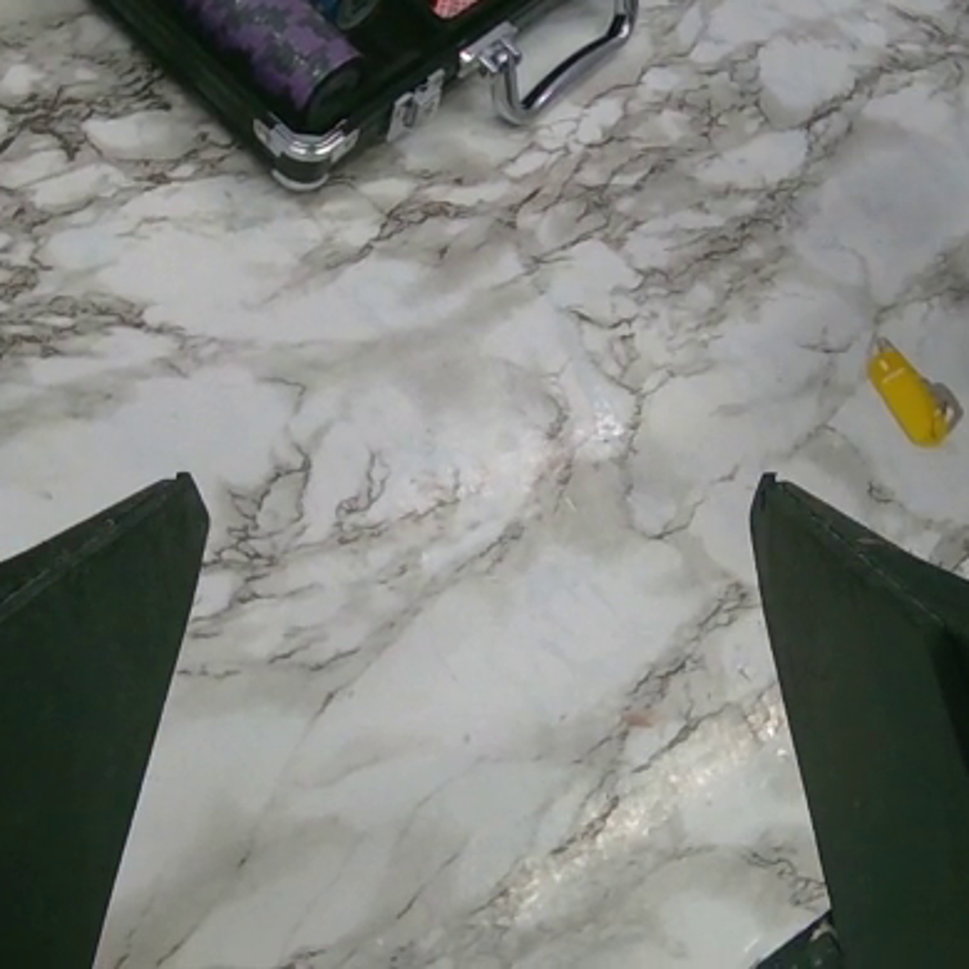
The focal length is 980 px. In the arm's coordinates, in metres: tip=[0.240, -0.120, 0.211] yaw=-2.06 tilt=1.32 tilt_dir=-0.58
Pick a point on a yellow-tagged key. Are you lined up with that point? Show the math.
Yellow-tagged key: at (925, 408)
Spot straight below the gripper: (302, 681)
Error right in the image: about 0.274 m
Error up in the image: about 0.133 m
Image right, in the arm's axes = (cos(yaw), sin(yaw)) = (cos(-2.06), sin(-2.06)) = (-0.470, -0.883)
Image up, in the arm's axes = (-sin(yaw), cos(yaw)) = (0.883, -0.470)
Move = error right * image right + error up * image up = 0.274 * (-0.470, -0.883) + 0.133 * (0.883, -0.470) = (-0.011, -0.304) m
Goal = tip + move = (0.240, -0.120) + (-0.011, -0.304) = (0.229, -0.424) m
Distance to move = sqrt((-0.011)^2 + (-0.304)^2) = 0.304 m
Lined up (within 0.02 m)? 0.304 >= 0.02, so no
